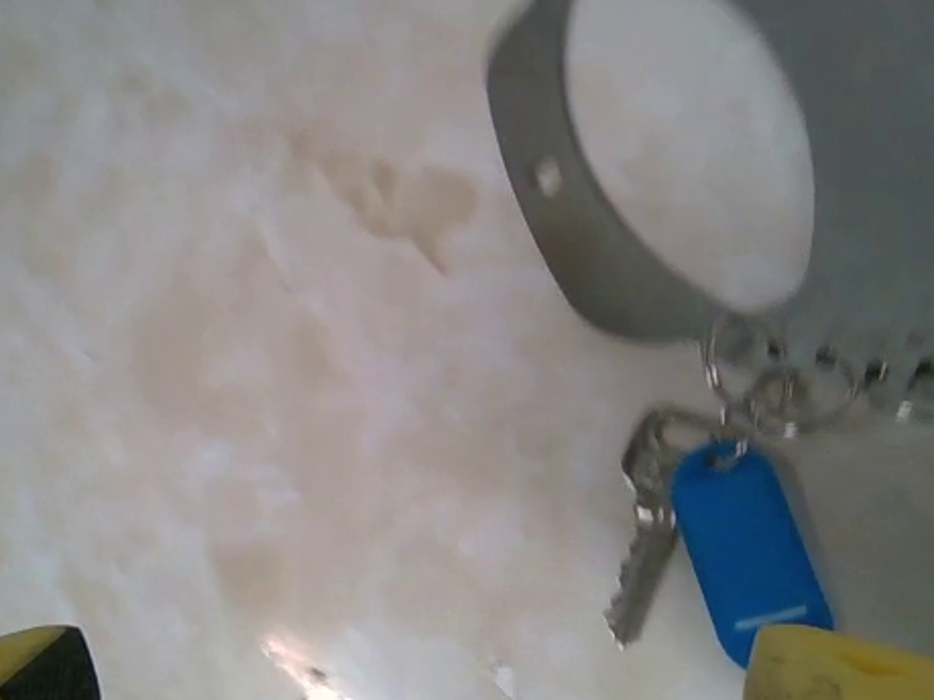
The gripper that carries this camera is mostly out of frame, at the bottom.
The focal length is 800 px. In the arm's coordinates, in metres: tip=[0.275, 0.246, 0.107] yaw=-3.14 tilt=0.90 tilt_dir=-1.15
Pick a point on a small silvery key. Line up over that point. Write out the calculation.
Small silvery key: at (644, 562)
Where the gripper would land: (617, 660)
Gap right in the picture ≈ 0.008 m
Gap up in the picture ≈ 0.020 m
Picture right, in the arm's axes = (cos(yaw), sin(yaw)) = (cos(-3.14), sin(-3.14)) = (-1.000, -0.002)
Picture up, in the arm's axes = (-sin(yaw), cos(yaw)) = (0.002, -1.000)
Move = gap right * picture right + gap up * picture up = 0.008 * (-1.000, -0.002) + 0.020 * (0.002, -1.000) = (-0.008, -0.020) m
Goal = tip + move = (0.275, 0.246) + (-0.008, -0.020) = (0.267, 0.226) m
Length of the move = sqrt((-0.008)^2 + (-0.020)^2) = 0.022 m
Lined up to begin with (within 0.02 m)? 0.022 >= 0.02, so no
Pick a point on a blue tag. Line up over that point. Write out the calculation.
Blue tag: at (745, 550)
Where the gripper would land: (617, 660)
Gap right in the picture ≈ 0.029 m
Gap up in the picture ≈ 0.021 m
Picture right, in the arm's axes = (cos(yaw), sin(yaw)) = (cos(-3.14), sin(-3.14)) = (-1.000, -0.002)
Picture up, in the arm's axes = (-sin(yaw), cos(yaw)) = (0.002, -1.000)
Move = gap right * picture right + gap up * picture up = 0.029 * (-1.000, -0.002) + 0.021 * (0.002, -1.000) = (-0.029, -0.021) m
Goal = tip + move = (0.275, 0.246) + (-0.029, -0.021) = (0.246, 0.225) m
Length of the move = sqrt((-0.029)^2 + (-0.021)^2) = 0.036 m
Lined up to begin with (within 0.02 m)? 0.036 >= 0.02, so no
